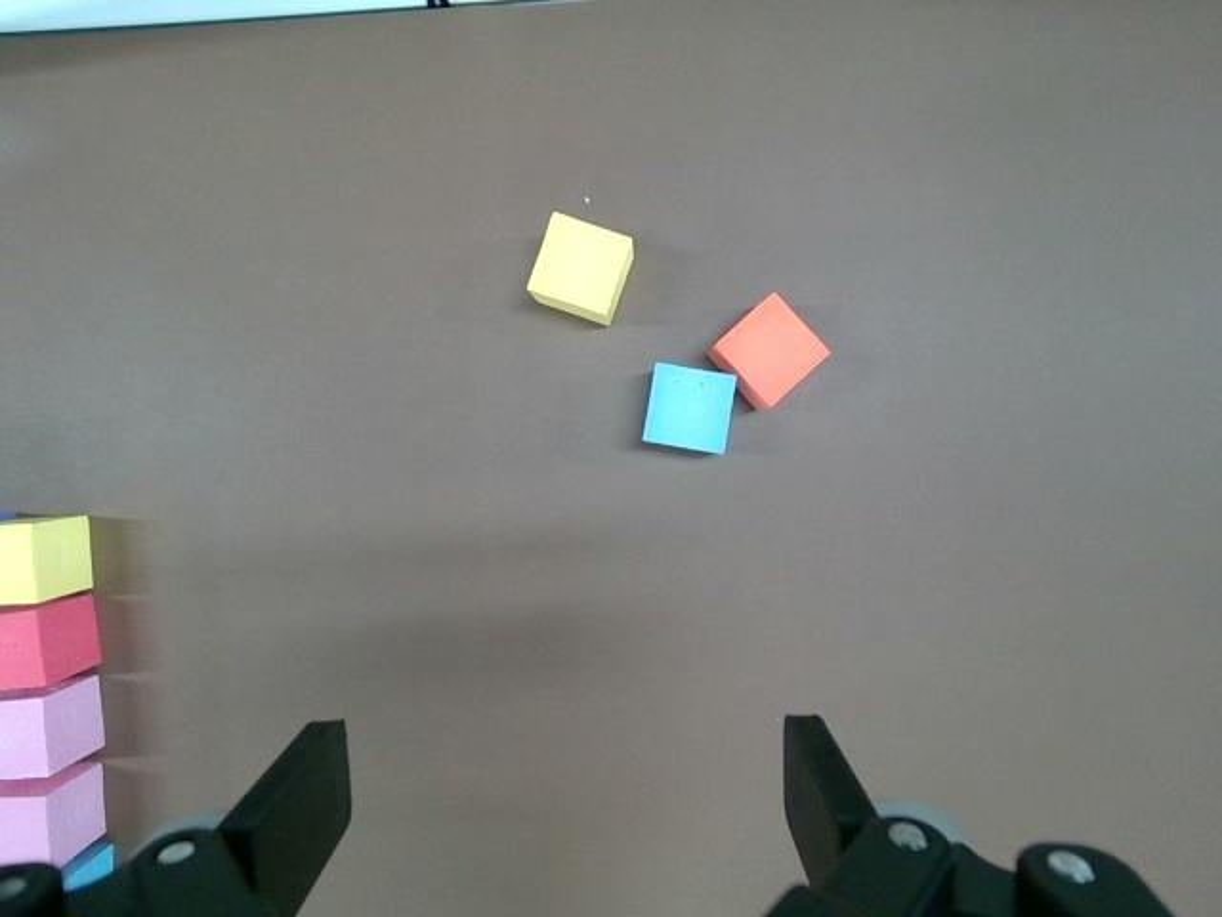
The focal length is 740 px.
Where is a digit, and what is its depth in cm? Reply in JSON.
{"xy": [44, 705], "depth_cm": 56.8}
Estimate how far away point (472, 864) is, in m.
0.621
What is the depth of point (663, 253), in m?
0.599
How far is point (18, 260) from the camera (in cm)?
62.1
